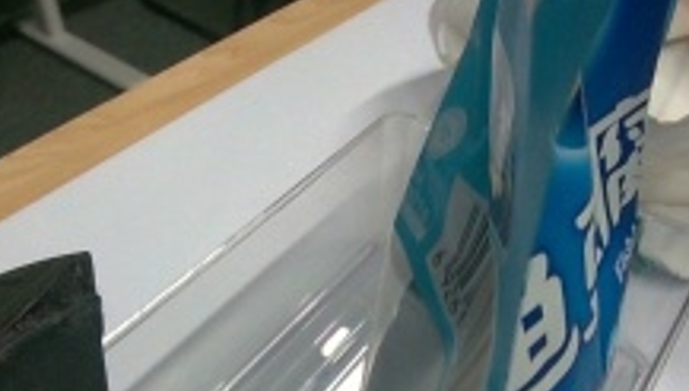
**I need to know if the point at (1, 208) is closer than 80 centimetres to the camera. Reply YES or NO.**
YES

**Which has the lower depth value, the point at (61, 208) or the point at (141, 370)?**
The point at (141, 370)

**What distance separates the point at (106, 90) from the camera?**
Approximately 165.7 centimetres

**I need to know: is the point at (357, 322) nearer the camera than the point at (138, 192) is? Reply YES or NO.**
YES

